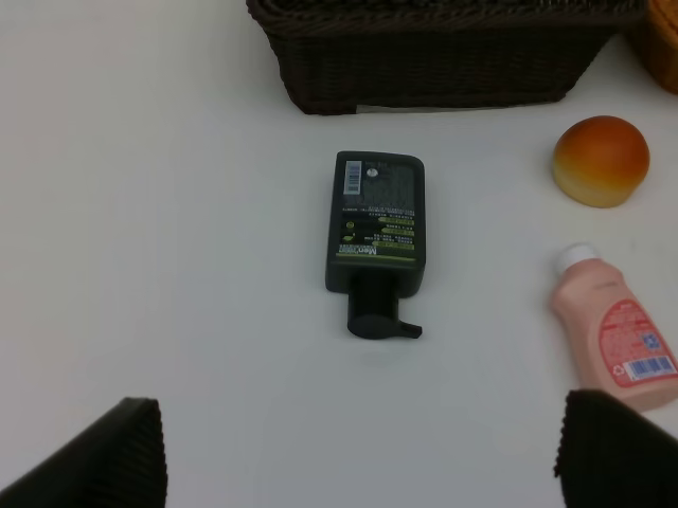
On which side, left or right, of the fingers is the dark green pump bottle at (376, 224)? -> Right, judging by the image.
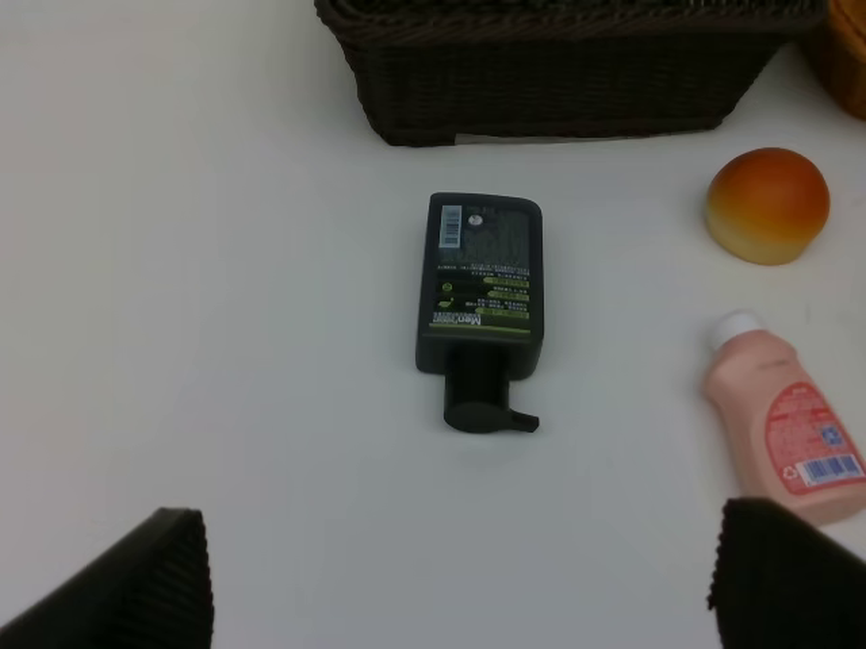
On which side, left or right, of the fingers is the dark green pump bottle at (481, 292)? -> Right, judging by the image.
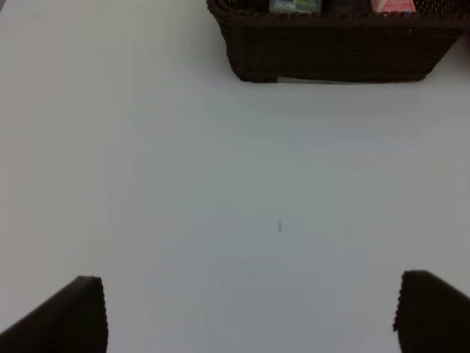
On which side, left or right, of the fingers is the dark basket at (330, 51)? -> Right, judging by the image.
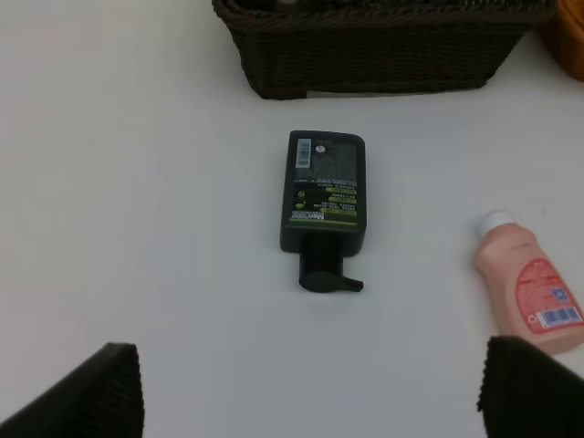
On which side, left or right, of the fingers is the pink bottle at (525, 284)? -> Right, judging by the image.
